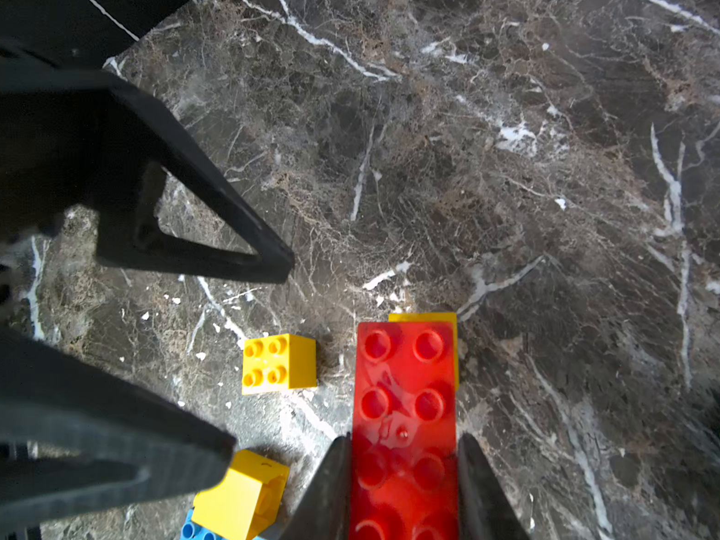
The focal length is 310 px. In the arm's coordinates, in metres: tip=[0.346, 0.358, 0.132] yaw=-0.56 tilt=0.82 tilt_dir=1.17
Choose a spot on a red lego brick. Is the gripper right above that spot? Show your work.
Red lego brick: at (404, 488)
Where the gripper would land: (400, 451)
Offset right in the image ≈ 0.002 m
Offset up in the image ≈ -0.007 m
Image right, in the arm's axes = (cos(yaw), sin(yaw)) = (cos(-0.56), sin(-0.56)) = (0.847, -0.531)
Image up, in the arm's axes = (-sin(yaw), cos(yaw)) = (0.531, 0.847)
Move = offset right × image right + offset up × image up = 0.002 × (0.847, -0.531) + (-0.007) × (0.531, 0.847) = (-0.002, -0.007) m
New position = tip + move = (0.346, 0.358) + (-0.002, -0.007) = (0.344, 0.351) m
Distance to move = √((-0.002)² + (-0.007)²) = 0.007 m
Lined up (within 0.02 m)? 0.007 < 0.02, so yes
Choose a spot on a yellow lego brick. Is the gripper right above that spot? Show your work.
Yellow lego brick: at (278, 357)
Where the gripper would land: (400, 451)
Offset right in the image ≈ -0.090 m
Offset up in the image ≈ 0.034 m
Image right, in the arm's axes = (cos(yaw), sin(yaw)) = (cos(-0.56), sin(-0.56)) = (0.847, -0.531)
Image up, in the arm's axes = (-sin(yaw), cos(yaw)) = (0.531, 0.847)
Move = offset right × image right + offset up × image up = -0.090 × (0.847, -0.531) + 0.034 × (0.531, 0.847) = (-0.058, 0.077) m
New position = tip + move = (0.346, 0.358) + (-0.058, 0.077) = (0.288, 0.435) m
Distance to move = √((-0.058)² + 0.077²) = 0.096 m
Lined up (within 0.02 m)? 0.096 ≥ 0.02, so no
